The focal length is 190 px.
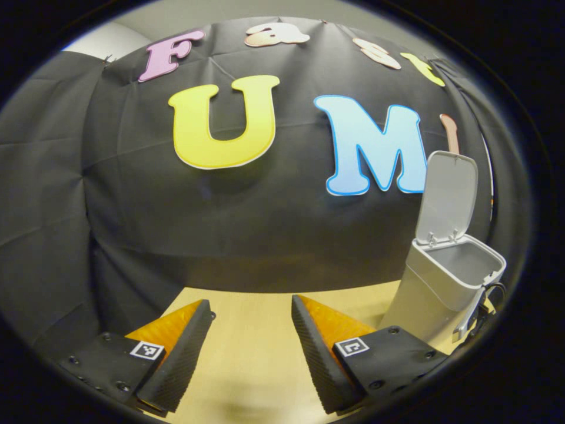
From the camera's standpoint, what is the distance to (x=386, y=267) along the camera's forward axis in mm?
613

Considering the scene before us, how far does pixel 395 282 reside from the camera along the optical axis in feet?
2.054

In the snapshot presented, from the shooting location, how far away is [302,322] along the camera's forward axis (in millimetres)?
104

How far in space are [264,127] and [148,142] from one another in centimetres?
38.1

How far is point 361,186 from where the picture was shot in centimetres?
52.2

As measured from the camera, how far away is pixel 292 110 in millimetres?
483

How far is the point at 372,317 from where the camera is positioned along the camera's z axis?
1.504 feet

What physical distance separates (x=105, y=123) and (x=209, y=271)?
786mm

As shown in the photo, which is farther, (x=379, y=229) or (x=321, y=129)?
(x=379, y=229)

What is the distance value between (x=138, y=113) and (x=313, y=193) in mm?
671

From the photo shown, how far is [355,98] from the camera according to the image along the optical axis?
0.481 metres

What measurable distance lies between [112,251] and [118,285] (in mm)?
209

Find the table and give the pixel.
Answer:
(249, 365)

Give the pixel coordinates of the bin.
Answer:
(437, 288)

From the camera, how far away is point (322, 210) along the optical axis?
548mm

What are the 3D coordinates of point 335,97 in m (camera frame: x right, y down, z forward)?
(0.182, -0.397, 0.468)

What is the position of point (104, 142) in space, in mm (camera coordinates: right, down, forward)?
(-652, -316, 424)

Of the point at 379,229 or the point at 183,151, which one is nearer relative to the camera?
the point at 183,151
